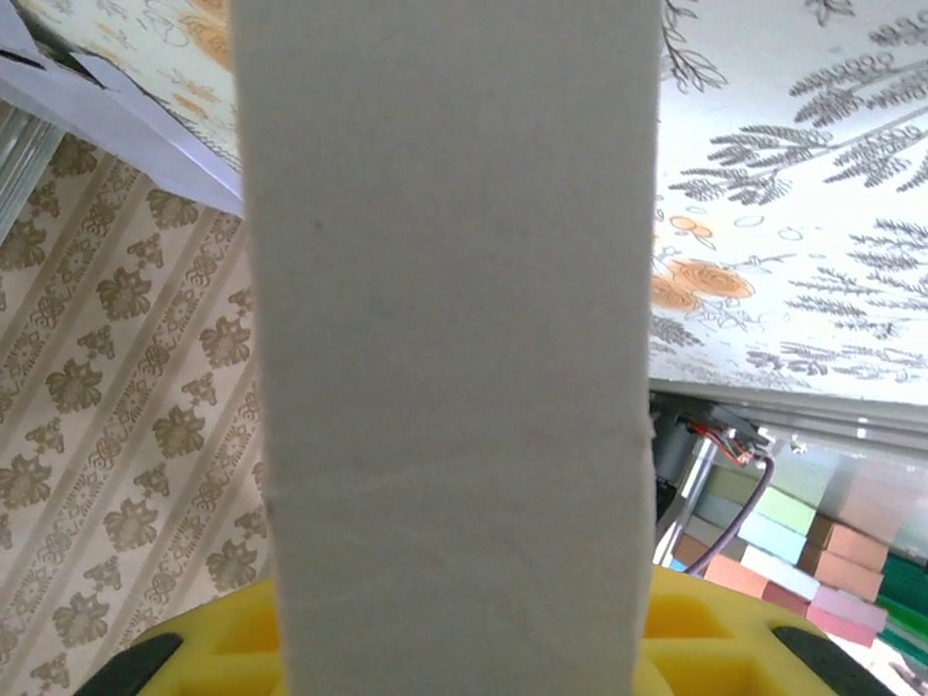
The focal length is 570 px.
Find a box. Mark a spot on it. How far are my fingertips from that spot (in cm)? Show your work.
Where the fingertips would meet: at (475, 563), depth ≈ 9.3 cm
Box: at (830, 535), depth ≈ 77.8 cm
Ahead = object depth − fingertip depth = 77.8 − 9.3 = 68.5 cm
Right of the fingertips ≈ 50.2 cm
Down from the fingertips ≈ 22.6 cm
Straight-line distance = √(ahead² + right² + down²) = √(68.5² + 50.2² + 22.6²) = 87.9 cm
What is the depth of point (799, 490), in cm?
69.0
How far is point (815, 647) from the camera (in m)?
0.06
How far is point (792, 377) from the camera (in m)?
0.28
